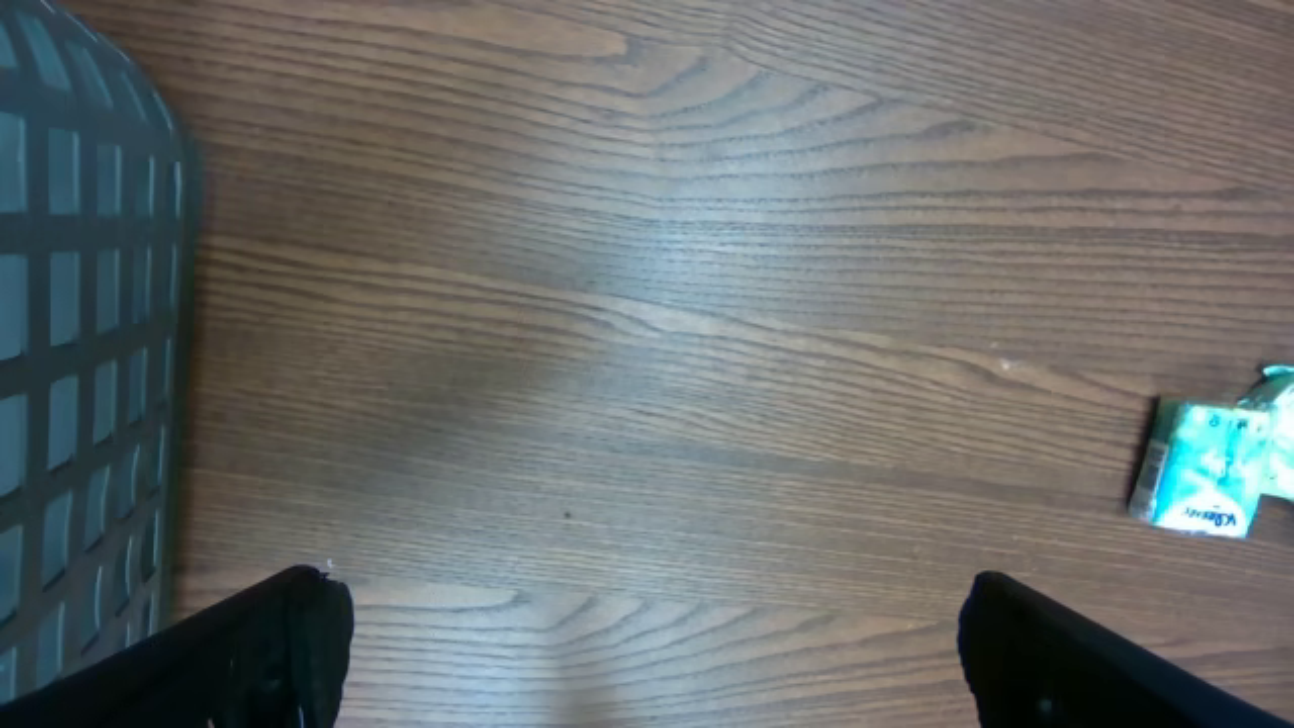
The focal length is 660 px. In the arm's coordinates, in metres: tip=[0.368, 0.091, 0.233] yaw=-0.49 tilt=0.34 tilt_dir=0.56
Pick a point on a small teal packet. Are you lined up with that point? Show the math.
Small teal packet: pixel (1202, 482)
Spot straight below the gripper: (566, 354)
Offset right in the image ≈ 0.358 m
Offset up in the image ≈ -0.076 m
Image right, in the arm's axes = (cos(yaw), sin(yaw)) = (cos(-0.49), sin(-0.49)) = (0.882, -0.471)
Image up, in the arm's axes = (-sin(yaw), cos(yaw)) = (0.471, 0.882)
Move = offset right · image right + offset up · image up = 0.358 · (0.882, -0.471) + (-0.076) · (0.471, 0.882) = (0.280, -0.236) m
New position = tip + move = (0.368, 0.091) + (0.280, -0.236) = (0.648, -0.145) m
Length of the move = √(0.280² + (-0.236)²) = 0.366 m
Lined up (within 0.02 m)? 0.366 ≥ 0.02, so no
